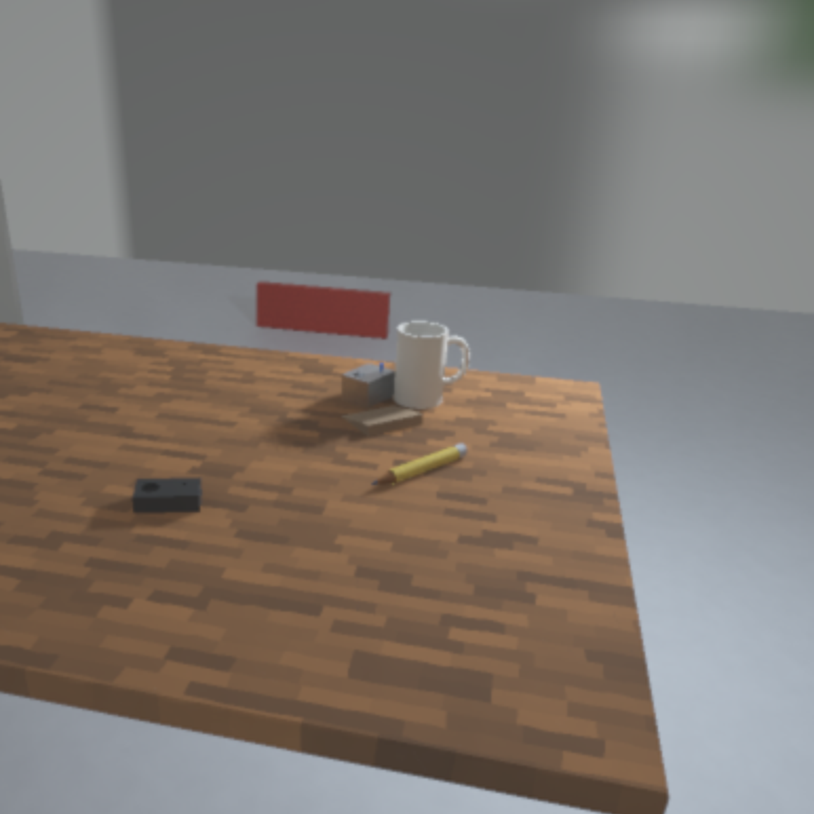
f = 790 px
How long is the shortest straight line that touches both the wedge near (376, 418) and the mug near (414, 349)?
9 millimetres
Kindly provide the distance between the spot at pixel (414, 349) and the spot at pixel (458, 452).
178 millimetres
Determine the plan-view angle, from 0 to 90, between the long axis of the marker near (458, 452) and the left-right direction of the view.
43 degrees
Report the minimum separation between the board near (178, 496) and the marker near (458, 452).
181 millimetres
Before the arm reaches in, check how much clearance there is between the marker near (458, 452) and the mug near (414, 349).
137 millimetres
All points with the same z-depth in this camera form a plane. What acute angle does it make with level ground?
67 degrees
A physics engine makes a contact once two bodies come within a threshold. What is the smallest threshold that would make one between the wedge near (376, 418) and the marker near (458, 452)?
89 millimetres
